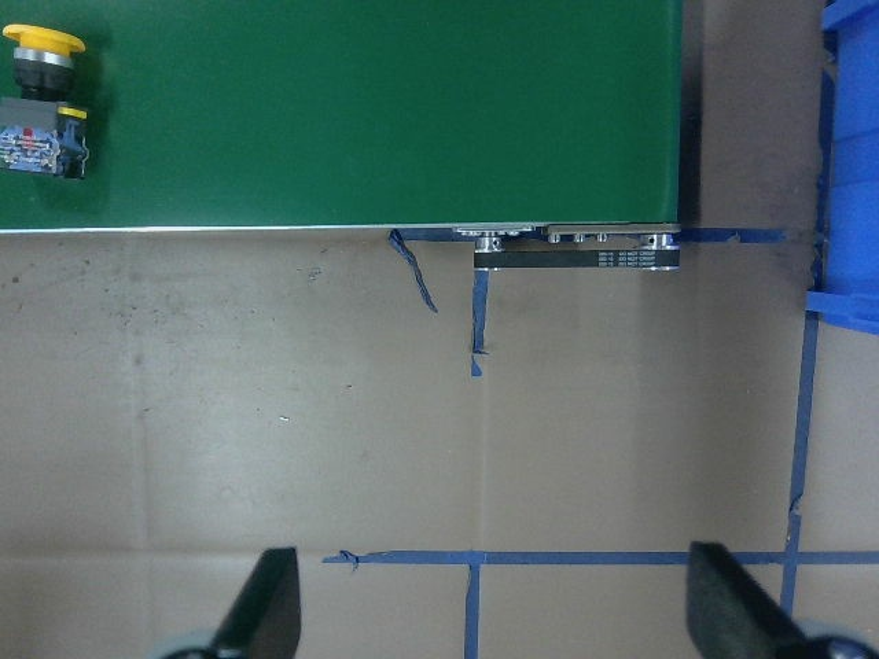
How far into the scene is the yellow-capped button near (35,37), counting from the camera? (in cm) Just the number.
34.9
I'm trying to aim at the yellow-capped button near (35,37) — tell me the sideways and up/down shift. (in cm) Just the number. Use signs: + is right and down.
(-23.9, -20.2)
